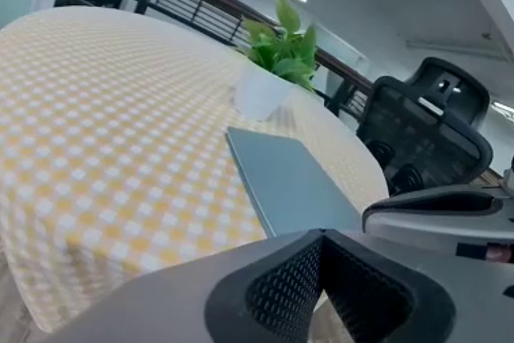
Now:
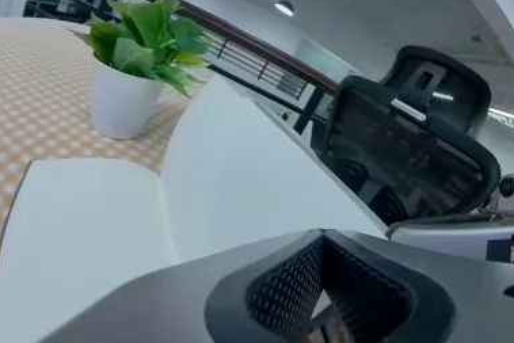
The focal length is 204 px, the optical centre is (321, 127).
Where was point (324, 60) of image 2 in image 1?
[335, 47]
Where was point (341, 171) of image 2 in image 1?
[373, 150]
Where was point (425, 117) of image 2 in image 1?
[442, 112]
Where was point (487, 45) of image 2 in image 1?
[496, 42]
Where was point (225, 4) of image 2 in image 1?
out of view
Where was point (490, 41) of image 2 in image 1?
[498, 39]
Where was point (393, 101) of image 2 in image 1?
[419, 98]
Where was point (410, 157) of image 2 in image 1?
[428, 140]
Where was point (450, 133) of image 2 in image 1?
[459, 125]
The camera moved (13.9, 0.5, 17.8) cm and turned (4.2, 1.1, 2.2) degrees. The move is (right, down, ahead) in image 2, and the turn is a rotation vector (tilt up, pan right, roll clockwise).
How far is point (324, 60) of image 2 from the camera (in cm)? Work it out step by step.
Same point in image 1: (335, 47)
Lens distortion: small
With the camera's turn undone = (335, 47) rotated by (-4.2, -1.1, -2.2) degrees = (328, 63)
Disparity in x = 328 - 324 = 4 px, too small to triangulate
Depth by eye: about 573.7 cm
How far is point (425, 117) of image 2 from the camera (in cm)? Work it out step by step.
Same point in image 1: (442, 112)
Lens distortion: too large to triangulate
Depth by eye: about 42.9 cm
